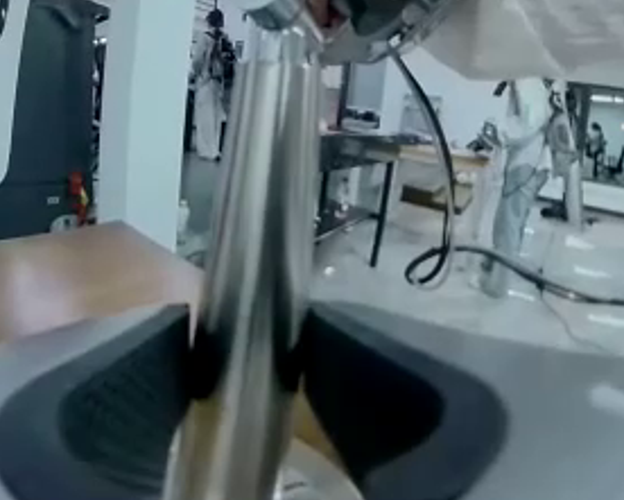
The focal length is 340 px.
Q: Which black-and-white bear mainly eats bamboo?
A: The giant panda mainly eats bamboo.
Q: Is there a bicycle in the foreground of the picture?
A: No, there is no bicycle in the foreground.
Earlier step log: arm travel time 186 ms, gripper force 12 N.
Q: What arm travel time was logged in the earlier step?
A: The logged arm travel time was 186 ms.
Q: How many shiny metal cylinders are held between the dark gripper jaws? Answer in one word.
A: One
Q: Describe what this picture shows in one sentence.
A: A gripper with dark padded jaws is around a shiny metal tube in a bright workspace with tables, a black cable and people in the background.
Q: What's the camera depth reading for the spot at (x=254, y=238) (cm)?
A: 8.3 cm
